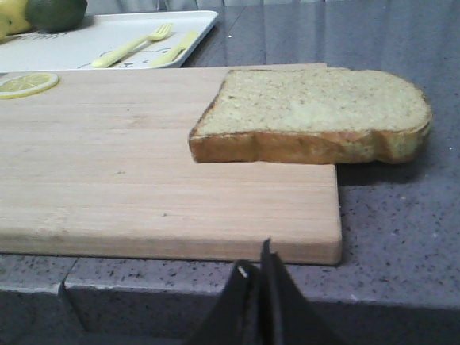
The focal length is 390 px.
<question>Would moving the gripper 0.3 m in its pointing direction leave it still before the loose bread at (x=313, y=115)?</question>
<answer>no</answer>
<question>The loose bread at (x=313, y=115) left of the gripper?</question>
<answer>no</answer>
